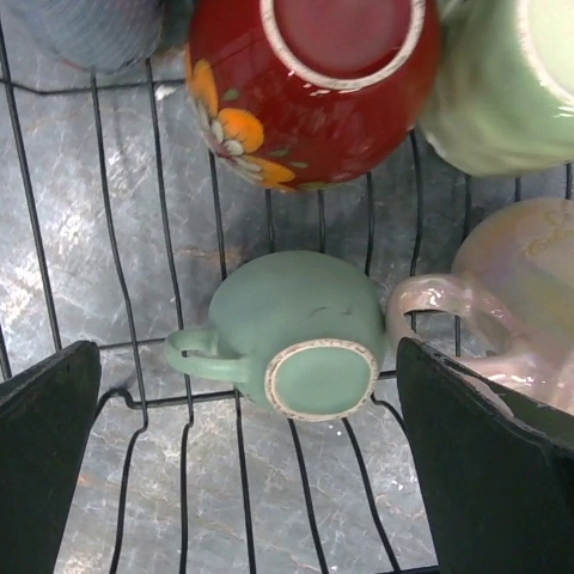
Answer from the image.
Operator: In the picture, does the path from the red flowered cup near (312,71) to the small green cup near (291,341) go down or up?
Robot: down
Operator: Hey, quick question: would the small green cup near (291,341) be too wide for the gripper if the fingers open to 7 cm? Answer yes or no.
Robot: Yes
